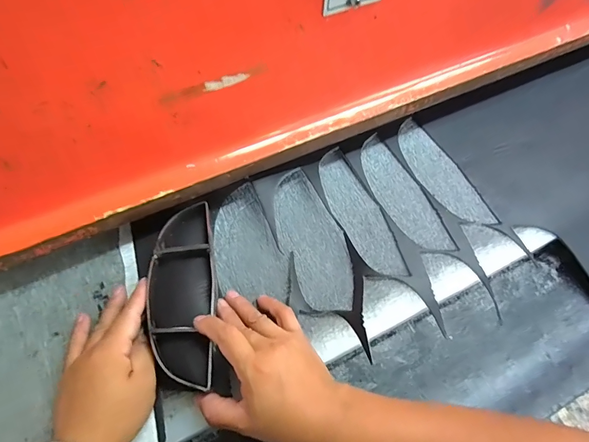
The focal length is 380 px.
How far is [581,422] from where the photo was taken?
1.211ft

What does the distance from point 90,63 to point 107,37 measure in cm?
2.3

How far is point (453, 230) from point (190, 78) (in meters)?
0.333

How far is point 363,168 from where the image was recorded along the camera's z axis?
484 millimetres

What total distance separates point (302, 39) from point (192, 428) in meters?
0.362

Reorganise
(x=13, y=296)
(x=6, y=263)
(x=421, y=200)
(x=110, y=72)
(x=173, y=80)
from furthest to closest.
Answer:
(x=421, y=200) → (x=13, y=296) → (x=6, y=263) → (x=173, y=80) → (x=110, y=72)

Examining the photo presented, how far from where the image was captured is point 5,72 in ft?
0.791

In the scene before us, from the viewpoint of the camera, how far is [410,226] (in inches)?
17.65

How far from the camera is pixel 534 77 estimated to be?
605 mm

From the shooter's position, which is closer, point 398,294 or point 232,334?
point 232,334

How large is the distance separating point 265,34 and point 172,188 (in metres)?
0.171

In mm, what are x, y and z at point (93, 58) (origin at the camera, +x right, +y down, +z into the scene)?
(-141, -113, 263)

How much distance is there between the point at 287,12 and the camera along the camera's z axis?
1.005 ft

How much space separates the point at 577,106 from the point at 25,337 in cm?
79.4

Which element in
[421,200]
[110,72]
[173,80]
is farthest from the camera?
[421,200]

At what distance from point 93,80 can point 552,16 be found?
21.45 inches

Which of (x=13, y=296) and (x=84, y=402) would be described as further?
(x=13, y=296)

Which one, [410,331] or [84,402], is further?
[410,331]

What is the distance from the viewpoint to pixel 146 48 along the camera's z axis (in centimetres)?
27.6

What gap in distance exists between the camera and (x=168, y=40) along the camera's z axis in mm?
281

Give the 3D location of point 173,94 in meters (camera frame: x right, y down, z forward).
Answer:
(-0.103, -0.108, 0.322)

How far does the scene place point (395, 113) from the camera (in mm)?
462

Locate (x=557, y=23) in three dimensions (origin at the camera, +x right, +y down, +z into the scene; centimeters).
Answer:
(34.8, -26.1, 49.7)
